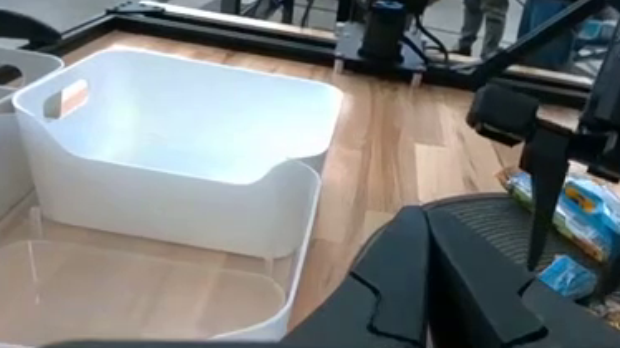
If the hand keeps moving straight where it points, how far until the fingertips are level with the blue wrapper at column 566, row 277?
21.6 cm
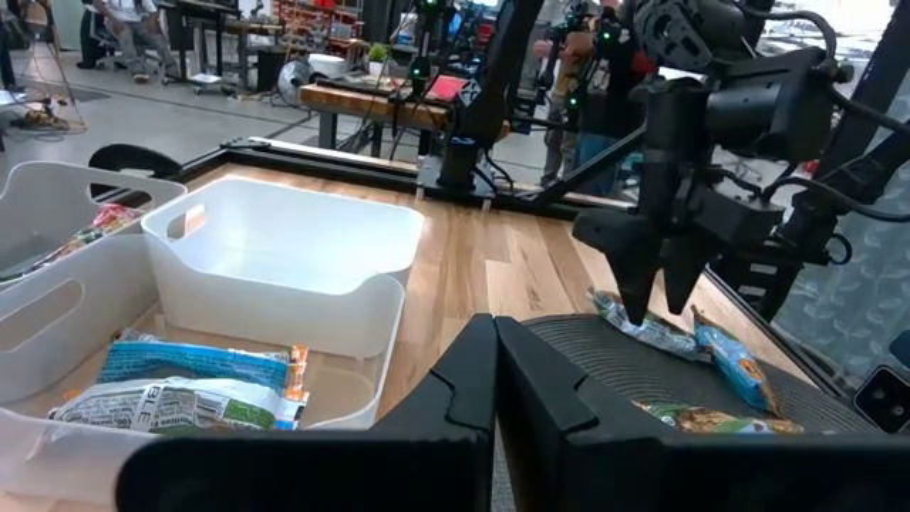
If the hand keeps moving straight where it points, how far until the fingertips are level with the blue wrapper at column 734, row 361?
23.6 cm
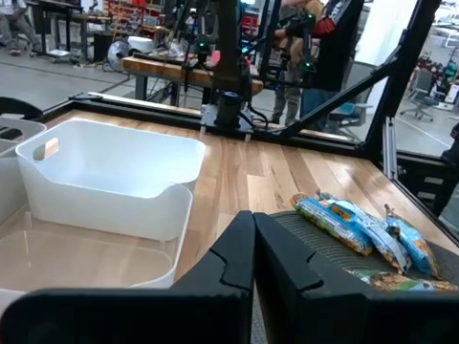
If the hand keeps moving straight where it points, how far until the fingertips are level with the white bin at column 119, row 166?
33.4 cm
